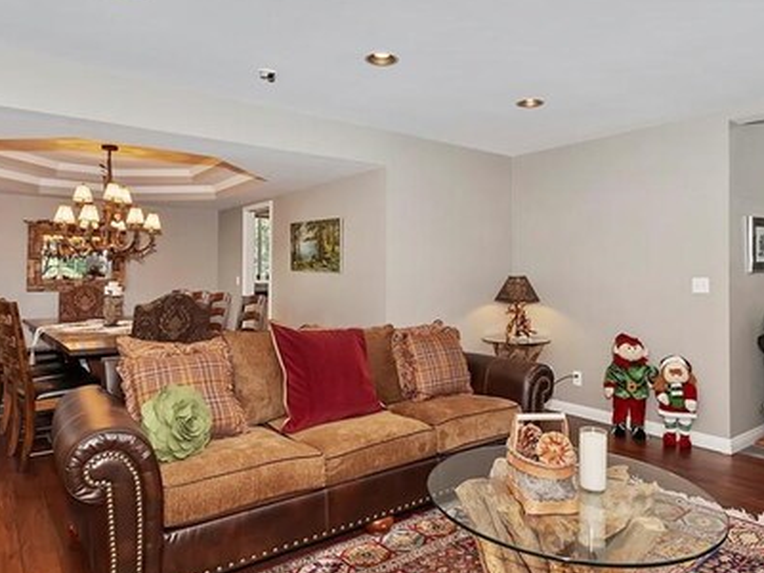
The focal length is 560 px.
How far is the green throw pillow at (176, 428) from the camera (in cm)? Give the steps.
Edge pixels: (176, 384), (176, 461)
Real span ≈ 32.3 cm
Span in pixels = 461 − 384 = 77 px
Depth = focal length × real span ÷ span in pixels = 560 × 32.3 ÷ 77 = 234.9 cm
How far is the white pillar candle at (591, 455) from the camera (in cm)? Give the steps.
Edge pixels: (592, 426), (592, 493)
Real span ≈ 23.4 cm
Span in pixels = 493 − 426 = 67 px
Depth = focal length × real span ÷ span in pixels = 560 × 23.4 ÷ 67 = 195.6 cm
